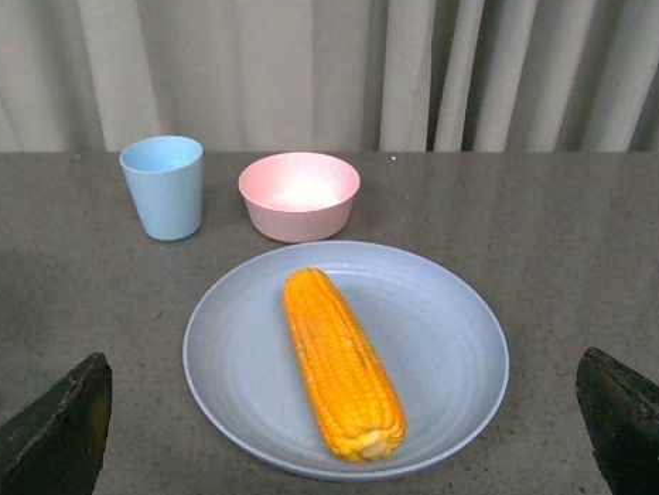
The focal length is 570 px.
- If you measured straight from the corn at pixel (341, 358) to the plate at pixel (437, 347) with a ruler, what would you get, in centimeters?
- In the real scene, the corn at pixel (341, 358) and the plate at pixel (437, 347) are separated by 9.8 cm, point to point.
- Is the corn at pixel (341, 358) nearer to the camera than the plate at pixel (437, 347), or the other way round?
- Measured from the camera, the closer of the plate at pixel (437, 347) and the corn at pixel (341, 358) is the corn.
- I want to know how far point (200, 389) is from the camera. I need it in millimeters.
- Looking through the camera, point (200, 389) is about 367 mm away.
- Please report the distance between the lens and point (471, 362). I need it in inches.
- Seen from the camera, point (471, 362) lies at a depth of 16.1 in.
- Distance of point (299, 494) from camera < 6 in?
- No.
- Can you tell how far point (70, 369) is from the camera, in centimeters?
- Point (70, 369) is at a depth of 40.5 cm.
